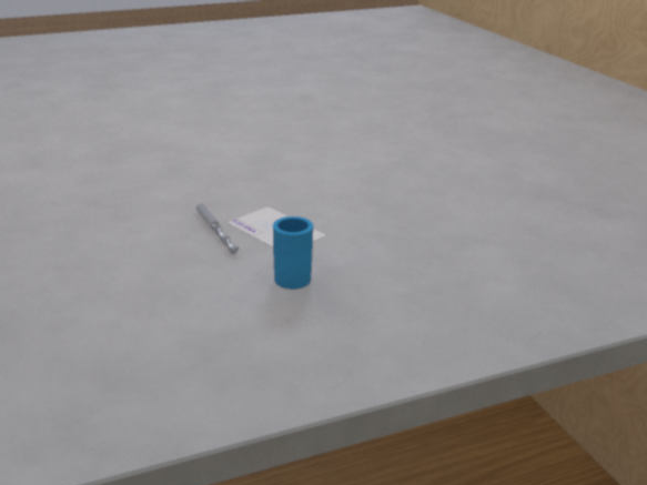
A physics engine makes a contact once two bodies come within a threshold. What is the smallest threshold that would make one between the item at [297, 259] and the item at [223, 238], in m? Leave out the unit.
0.05
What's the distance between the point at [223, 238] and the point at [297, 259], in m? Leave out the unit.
0.11
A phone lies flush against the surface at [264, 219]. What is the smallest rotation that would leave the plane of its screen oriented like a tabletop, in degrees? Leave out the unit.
0
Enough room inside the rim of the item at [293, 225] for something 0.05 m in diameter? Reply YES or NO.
NO
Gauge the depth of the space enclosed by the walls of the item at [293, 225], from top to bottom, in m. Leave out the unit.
0.04
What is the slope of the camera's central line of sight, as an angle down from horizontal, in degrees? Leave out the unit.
28
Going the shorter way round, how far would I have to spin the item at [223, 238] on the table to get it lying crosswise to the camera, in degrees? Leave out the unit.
63
